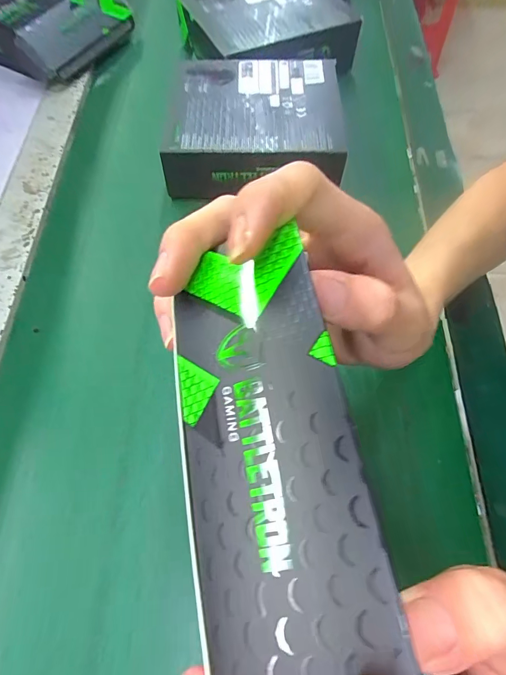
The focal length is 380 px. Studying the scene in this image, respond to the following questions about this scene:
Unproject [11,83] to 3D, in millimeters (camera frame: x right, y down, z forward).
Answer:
(-321, -330, 545)

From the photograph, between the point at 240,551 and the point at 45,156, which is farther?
the point at 45,156

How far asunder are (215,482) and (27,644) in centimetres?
24.8

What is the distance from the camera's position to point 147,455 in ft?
0.959

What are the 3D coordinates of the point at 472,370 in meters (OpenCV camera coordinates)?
(0.195, 0.033, 0.337)

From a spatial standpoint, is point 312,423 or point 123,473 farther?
point 123,473

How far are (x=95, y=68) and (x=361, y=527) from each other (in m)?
0.661

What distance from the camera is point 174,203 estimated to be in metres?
0.433

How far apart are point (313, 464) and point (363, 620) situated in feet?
0.119

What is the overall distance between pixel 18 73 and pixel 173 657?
67.7 centimetres

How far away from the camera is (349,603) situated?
8.0 cm

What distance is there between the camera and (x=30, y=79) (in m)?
0.523

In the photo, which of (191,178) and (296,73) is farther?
(296,73)

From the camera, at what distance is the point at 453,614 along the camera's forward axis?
8.9cm

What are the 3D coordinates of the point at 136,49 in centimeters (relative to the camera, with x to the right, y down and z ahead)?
(-16.3, -39.4, 58.2)

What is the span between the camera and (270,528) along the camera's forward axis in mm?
94

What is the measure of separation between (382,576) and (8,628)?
28.9 cm

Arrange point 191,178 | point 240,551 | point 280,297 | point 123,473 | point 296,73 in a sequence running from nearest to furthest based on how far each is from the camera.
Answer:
point 240,551, point 280,297, point 123,473, point 191,178, point 296,73

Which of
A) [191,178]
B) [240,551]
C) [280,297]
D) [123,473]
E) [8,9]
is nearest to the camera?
[240,551]

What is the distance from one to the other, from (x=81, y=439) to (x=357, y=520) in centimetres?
27.7

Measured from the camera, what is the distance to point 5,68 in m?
0.543

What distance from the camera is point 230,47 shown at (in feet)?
1.560

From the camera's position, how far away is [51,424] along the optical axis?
311mm
